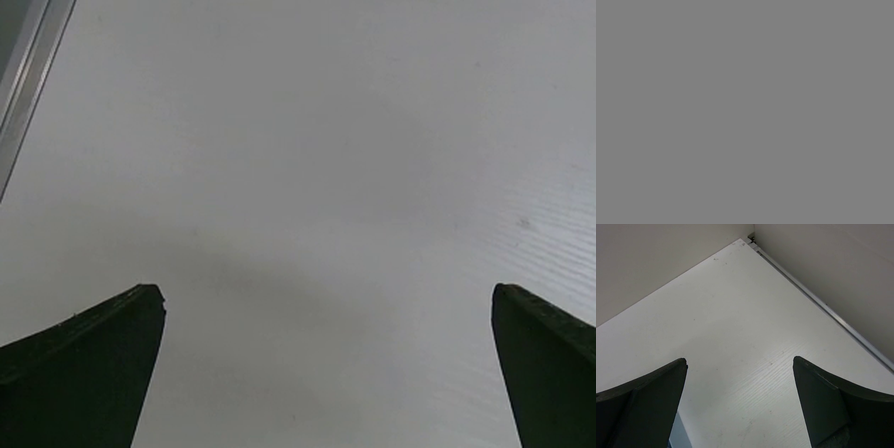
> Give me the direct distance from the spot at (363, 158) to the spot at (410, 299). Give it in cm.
6.9
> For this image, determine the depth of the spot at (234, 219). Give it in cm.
27.1
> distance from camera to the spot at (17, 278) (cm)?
29.0
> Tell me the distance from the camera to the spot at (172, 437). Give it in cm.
26.7
